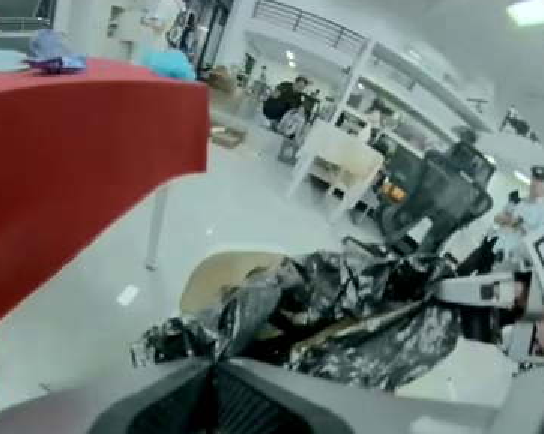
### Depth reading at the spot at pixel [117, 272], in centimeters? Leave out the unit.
81.3

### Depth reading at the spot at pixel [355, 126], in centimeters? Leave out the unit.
274.3

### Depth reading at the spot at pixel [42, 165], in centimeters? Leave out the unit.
19.7

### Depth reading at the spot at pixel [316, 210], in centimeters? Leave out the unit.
238.6

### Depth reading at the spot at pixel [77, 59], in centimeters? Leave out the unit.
26.1

